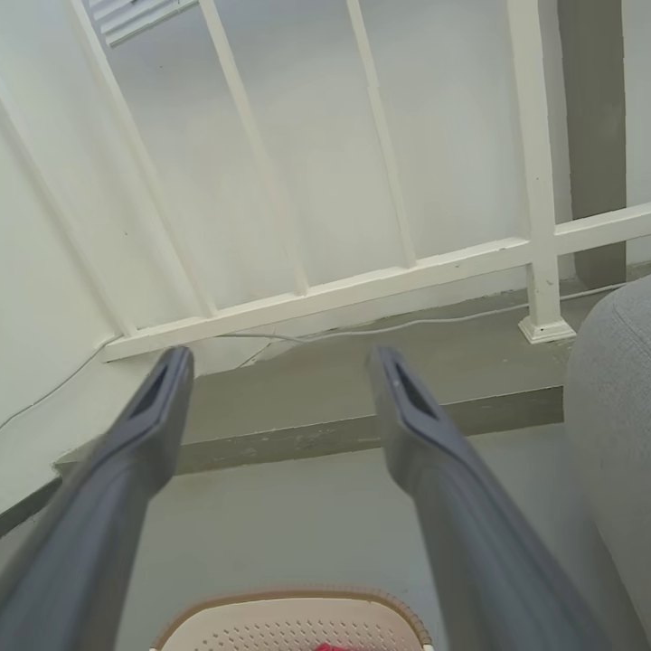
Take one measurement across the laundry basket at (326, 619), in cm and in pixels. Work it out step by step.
Actual span ≈ 24.9 cm
Opposite edges: (176, 619), (419, 619)
Apparent span = 419 - 176 = 243 px
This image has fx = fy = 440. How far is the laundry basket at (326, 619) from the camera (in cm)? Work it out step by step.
Depth = focal length · actual span / apparent span = 440 · 24.9 / 243 = 45.1 cm
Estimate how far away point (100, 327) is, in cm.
95.1
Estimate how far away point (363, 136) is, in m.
0.895
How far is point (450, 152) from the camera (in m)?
0.881
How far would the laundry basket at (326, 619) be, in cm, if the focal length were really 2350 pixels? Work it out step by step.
Depth = focal length · actual span / apparent span = 2350 · 24.9 / 243 = 240.8 cm
